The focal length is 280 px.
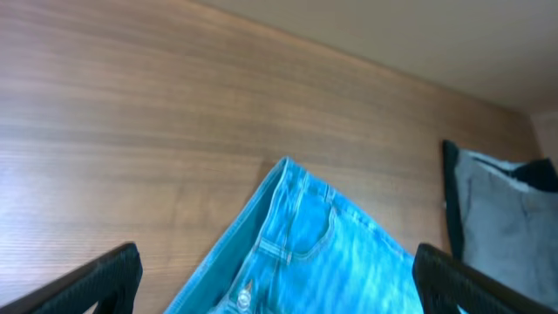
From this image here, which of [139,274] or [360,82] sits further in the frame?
[360,82]

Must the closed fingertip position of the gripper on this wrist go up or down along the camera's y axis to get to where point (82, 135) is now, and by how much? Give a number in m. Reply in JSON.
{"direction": "up", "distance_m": 0.058}

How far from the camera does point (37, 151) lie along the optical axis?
0.287m

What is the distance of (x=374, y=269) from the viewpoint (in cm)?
41.4

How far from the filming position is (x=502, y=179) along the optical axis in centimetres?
61.1

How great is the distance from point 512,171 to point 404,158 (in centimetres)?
33.7

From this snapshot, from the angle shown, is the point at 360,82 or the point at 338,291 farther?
the point at 360,82

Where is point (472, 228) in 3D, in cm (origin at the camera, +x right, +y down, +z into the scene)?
(34.1, 12.5, 49.5)

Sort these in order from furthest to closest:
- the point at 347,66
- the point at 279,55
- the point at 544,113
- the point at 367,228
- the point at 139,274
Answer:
the point at 544,113 > the point at 347,66 > the point at 279,55 > the point at 367,228 > the point at 139,274

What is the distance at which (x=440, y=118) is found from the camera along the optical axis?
0.619 metres

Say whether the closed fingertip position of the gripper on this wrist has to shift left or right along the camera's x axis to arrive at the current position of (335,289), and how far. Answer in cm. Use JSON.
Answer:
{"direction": "right", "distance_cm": 7.4}

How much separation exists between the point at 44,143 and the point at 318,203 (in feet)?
1.080

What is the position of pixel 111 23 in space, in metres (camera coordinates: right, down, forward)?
(-0.216, -0.171, 0.358)

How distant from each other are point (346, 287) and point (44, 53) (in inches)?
18.38

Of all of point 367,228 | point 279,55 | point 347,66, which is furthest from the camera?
point 347,66

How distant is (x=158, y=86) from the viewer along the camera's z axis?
0.362 metres

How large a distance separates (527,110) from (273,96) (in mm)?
781

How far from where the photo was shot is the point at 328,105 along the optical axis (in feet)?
1.578

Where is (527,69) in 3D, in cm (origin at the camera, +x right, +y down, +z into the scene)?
(52.2, -18.7, 59.2)

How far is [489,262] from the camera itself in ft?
1.601

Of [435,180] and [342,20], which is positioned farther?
[435,180]

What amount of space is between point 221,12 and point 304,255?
1.249 feet

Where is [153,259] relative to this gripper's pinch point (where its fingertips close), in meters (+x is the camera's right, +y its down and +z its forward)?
(-0.136, 0.076, 0.209)

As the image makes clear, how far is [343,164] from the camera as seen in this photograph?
0.460 meters

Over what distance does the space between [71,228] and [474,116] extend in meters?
0.813

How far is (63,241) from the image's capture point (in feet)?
0.902

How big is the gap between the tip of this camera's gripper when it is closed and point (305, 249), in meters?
0.293
